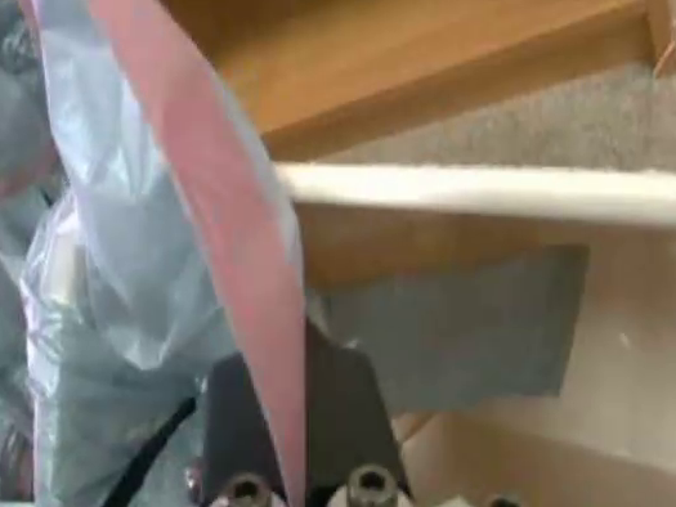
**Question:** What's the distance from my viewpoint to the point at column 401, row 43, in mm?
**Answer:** It's about 528 millimeters away.

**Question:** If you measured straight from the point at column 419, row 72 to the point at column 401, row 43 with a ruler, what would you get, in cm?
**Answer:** It comes to 2.6 centimeters.

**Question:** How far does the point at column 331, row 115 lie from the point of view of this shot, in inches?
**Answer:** It's roughly 21.7 inches from the lens.

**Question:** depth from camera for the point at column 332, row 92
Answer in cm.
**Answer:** 54.8 centimeters from the camera.

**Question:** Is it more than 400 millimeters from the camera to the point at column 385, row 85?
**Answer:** Yep.

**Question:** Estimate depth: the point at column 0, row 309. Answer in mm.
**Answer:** Close to 611 millimeters.

